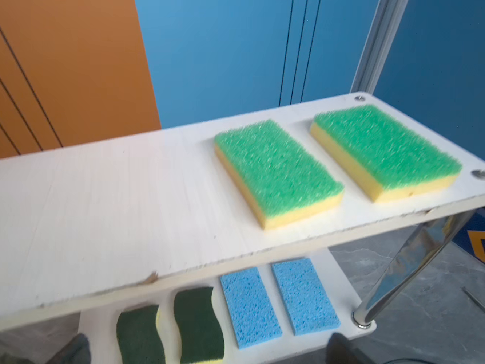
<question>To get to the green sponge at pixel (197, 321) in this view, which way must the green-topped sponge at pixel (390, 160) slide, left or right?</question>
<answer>left</answer>
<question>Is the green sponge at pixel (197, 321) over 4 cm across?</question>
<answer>Yes.</answer>
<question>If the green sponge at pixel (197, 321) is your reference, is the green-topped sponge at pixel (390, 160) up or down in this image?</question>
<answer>up</answer>
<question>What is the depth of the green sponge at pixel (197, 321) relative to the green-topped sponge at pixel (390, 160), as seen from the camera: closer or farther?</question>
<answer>farther</answer>
